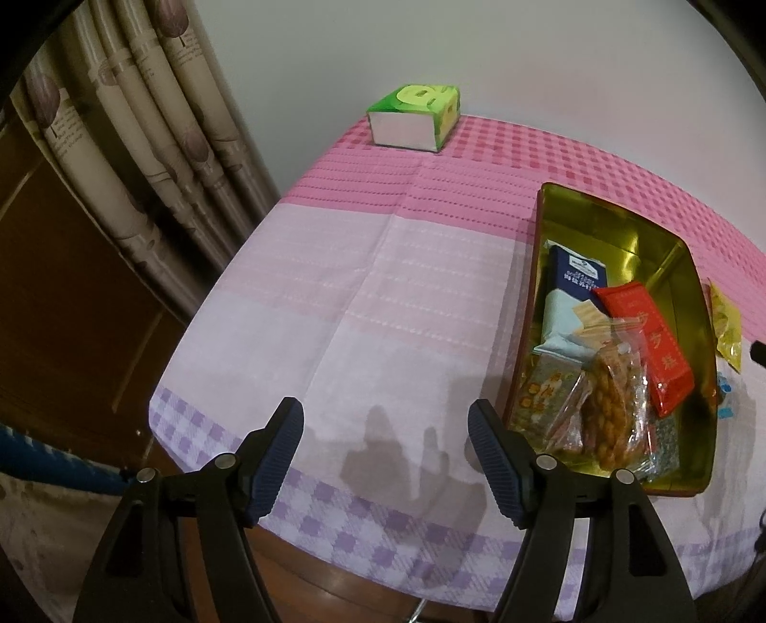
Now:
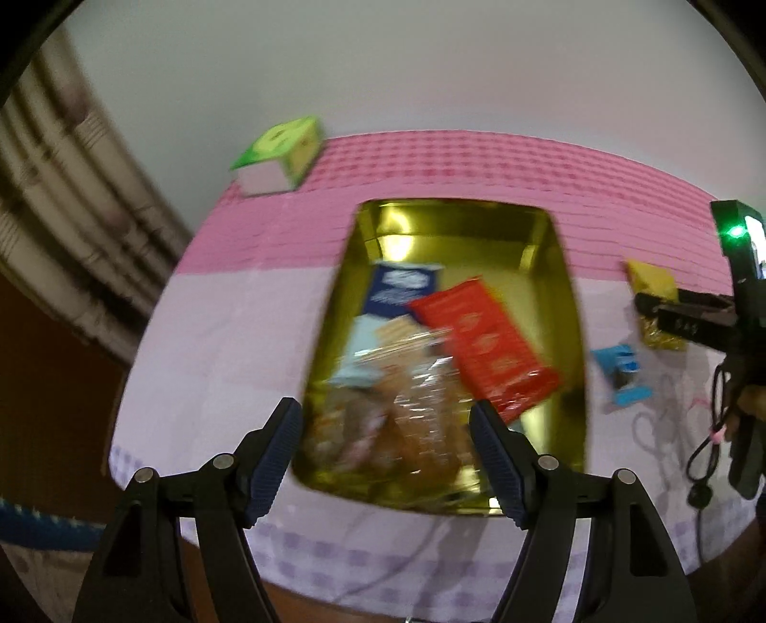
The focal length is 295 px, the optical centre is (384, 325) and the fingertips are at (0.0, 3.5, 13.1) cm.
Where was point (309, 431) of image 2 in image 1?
[518, 399]
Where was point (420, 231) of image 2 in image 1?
[576, 226]
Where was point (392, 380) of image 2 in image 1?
[606, 357]
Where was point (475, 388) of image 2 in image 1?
[651, 378]
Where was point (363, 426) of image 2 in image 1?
[577, 401]
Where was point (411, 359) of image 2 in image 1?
[615, 341]
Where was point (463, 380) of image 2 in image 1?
[647, 368]
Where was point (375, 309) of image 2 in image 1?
[566, 288]
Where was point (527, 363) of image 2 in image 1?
[681, 364]
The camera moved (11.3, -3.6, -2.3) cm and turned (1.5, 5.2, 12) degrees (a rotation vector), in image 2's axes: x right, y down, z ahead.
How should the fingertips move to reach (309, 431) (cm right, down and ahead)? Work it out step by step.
Same point in image 1: (518, 399)
Lens distortion: too large to triangulate
Depth by eye ≈ 17.1 cm
Right of the camera ≈ -4.7 cm
Down from the camera ≈ 6.6 cm
From the fingertips = (right, down, depth) - fingertips = (-4.7, 6.6, 17.1) - (0.0, 3.5, 13.1) = (-4.7, 3.1, 4.0) cm
Between the fingers? no
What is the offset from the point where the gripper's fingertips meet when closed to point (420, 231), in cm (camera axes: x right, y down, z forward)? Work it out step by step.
Same point in image 1: (576, 226)
Lens distortion: too large to triangulate
Depth by eye ≈ 27.8 cm
Right of the camera ≈ 3.6 cm
Down from the camera ≈ -9.2 cm
From the fingertips = (right, down, depth) - fingertips = (3.6, -9.2, 27.8) - (0.0, 3.5, 13.1) = (3.6, -12.7, 14.7) cm
Between the fingers? no
